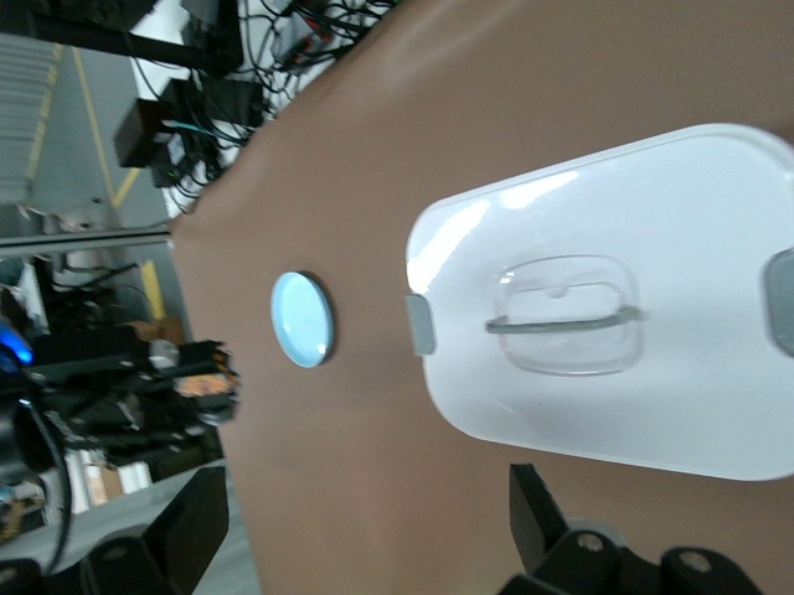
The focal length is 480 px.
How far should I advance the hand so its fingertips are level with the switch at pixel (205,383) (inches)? about 7.8 in
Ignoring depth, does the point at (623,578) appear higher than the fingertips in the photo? no
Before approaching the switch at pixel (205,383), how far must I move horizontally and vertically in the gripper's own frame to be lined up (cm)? left: 13.4 cm; down: 2.7 cm
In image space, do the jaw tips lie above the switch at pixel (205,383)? no
